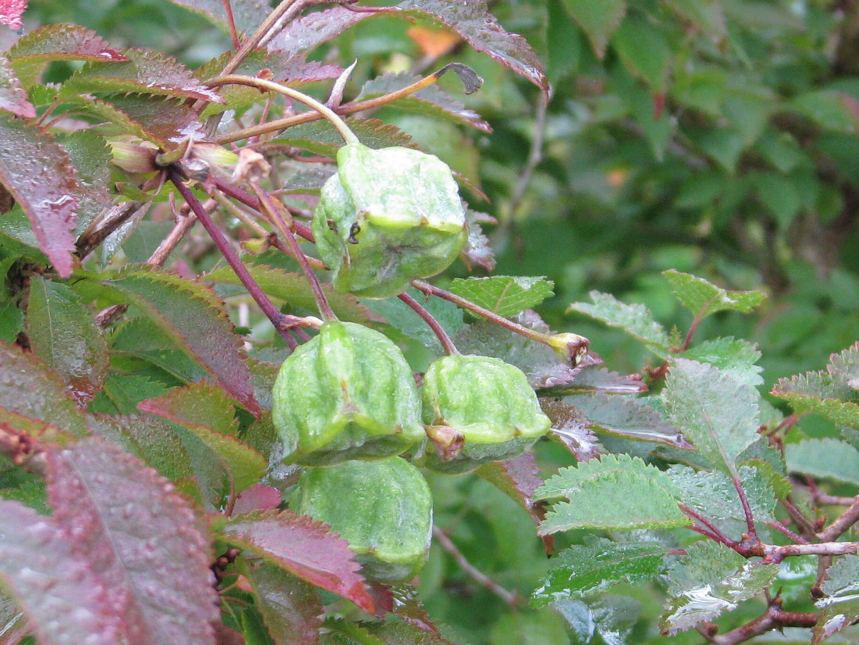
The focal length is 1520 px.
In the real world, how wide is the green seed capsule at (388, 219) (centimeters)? about 1.8 cm
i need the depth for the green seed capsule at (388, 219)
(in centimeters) about 18.5 cm
